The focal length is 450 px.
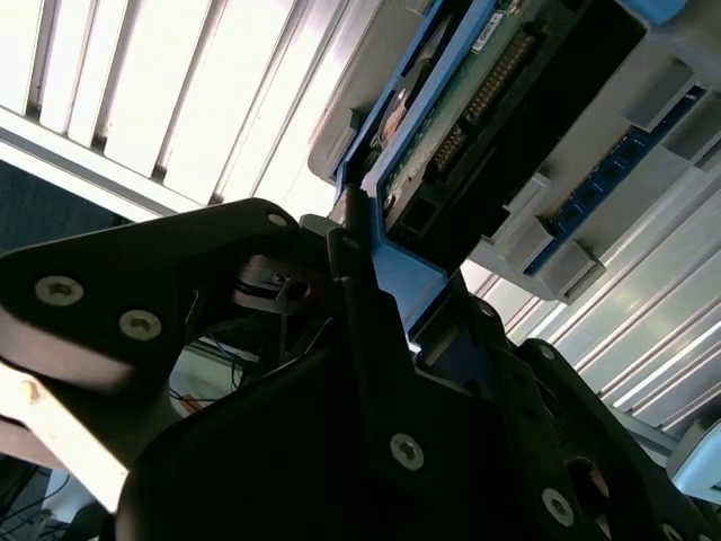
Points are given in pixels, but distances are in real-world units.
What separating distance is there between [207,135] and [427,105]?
7.24 inches

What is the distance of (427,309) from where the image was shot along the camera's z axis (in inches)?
5.30

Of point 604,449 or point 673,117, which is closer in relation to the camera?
point 604,449

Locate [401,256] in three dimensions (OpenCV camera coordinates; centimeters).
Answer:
(1.2, -0.3, 12.4)

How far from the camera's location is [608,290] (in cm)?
33.1

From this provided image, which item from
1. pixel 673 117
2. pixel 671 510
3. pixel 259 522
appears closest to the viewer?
pixel 259 522

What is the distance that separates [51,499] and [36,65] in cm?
204.3

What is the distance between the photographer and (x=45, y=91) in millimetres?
265

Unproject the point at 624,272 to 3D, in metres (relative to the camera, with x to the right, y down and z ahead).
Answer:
(0.193, 0.003, 0.322)

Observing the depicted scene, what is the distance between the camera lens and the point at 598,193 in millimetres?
261

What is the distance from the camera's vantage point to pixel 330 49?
250 millimetres

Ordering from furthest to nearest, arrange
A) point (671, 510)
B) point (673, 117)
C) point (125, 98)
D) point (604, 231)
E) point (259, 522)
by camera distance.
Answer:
point (604, 231)
point (125, 98)
point (673, 117)
point (671, 510)
point (259, 522)

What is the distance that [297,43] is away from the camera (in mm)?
249

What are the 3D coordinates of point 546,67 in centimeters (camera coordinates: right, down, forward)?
(4.3, -4.6, 10.1)

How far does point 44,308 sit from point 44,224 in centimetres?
143.2

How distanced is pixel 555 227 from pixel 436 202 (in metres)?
0.19

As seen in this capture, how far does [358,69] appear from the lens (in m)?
0.25

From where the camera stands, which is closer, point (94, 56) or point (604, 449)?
point (604, 449)

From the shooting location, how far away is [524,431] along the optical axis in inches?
3.15

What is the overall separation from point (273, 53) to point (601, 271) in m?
0.24

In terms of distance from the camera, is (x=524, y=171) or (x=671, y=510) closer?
(x=671, y=510)

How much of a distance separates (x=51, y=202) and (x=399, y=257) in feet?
4.49

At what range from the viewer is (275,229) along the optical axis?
105mm
